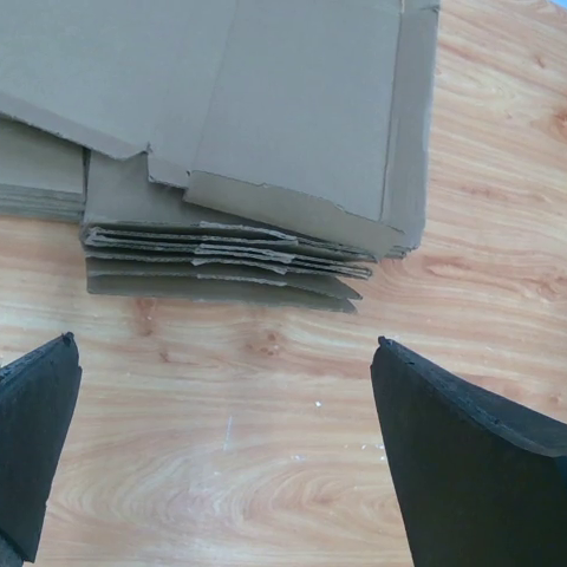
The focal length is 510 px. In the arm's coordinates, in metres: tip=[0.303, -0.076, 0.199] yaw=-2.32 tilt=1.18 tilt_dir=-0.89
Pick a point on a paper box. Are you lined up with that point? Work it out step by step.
Paper box: at (287, 95)
Where the gripper would land if lowered straight down: (126, 390)
Offset right in the picture ≈ 0.100 m
Offset up in the picture ≈ 0.214 m
Picture right, in the arm's axes = (cos(yaw), sin(yaw)) = (cos(-2.32), sin(-2.32)) = (-0.681, -0.732)
Picture up, in the arm's axes = (-sin(yaw), cos(yaw)) = (0.732, -0.681)
Move = offset right × picture right + offset up × picture up = 0.100 × (-0.681, -0.732) + 0.214 × (0.732, -0.681) = (0.089, -0.219) m
New position = tip + move = (0.303, -0.076) + (0.089, -0.219) = (0.392, -0.295) m
Length of the move = √(0.089² + (-0.219)²) = 0.236 m
Lined up (within 0.02 m)? 0.236 ≥ 0.02, so no
